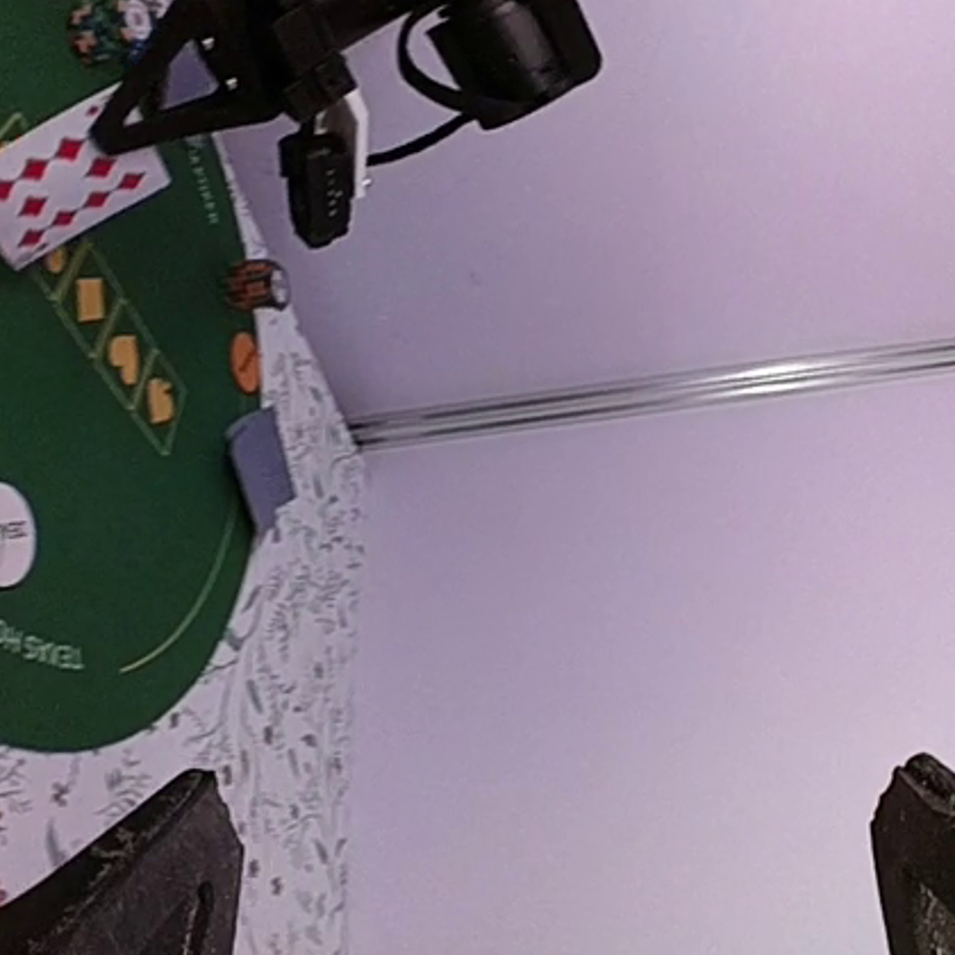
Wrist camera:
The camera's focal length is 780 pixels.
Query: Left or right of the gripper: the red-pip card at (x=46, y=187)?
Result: Left, as far as I can tell.
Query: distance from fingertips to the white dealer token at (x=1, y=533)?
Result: Looks like 312 millimeters.
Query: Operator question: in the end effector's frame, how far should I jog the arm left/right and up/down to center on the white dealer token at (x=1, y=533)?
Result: It's 245 millimeters to the left and 80 millimeters down.
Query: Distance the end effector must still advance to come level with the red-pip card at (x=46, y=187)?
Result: Something like 229 millimeters.
